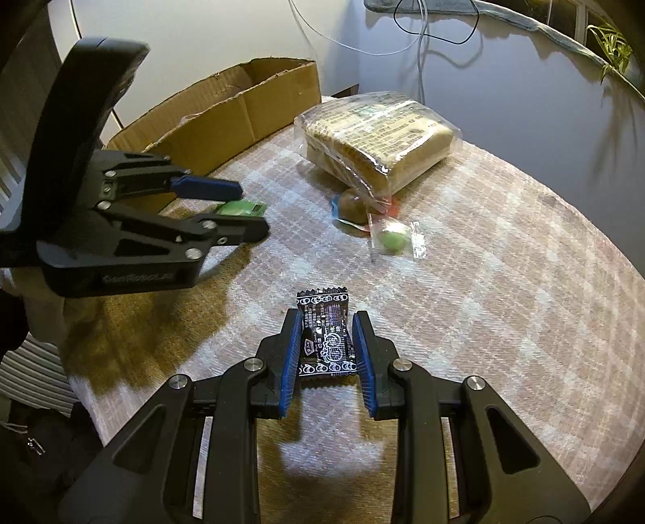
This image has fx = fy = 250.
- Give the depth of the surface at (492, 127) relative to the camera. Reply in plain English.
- From the look of it, the surface at (492, 127) is 44.8 cm from the camera.
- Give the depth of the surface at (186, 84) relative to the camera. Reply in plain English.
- From the look of it, the surface at (186, 84) is 30.5 cm from the camera.
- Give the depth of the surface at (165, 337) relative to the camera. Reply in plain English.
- From the look of it, the surface at (165, 337) is 13.0 cm from the camera.
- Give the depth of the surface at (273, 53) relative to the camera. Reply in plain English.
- From the look of it, the surface at (273, 53) is 38.7 cm from the camera.
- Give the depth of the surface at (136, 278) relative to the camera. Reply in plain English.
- From the look of it, the surface at (136, 278) is 8.3 cm from the camera.
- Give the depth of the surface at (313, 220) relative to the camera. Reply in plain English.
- From the look of it, the surface at (313, 220) is 17.0 cm from the camera.
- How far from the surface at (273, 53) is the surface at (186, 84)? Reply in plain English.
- The straight-line distance between the surface at (186, 84) and the surface at (273, 53) is 20.1 cm.
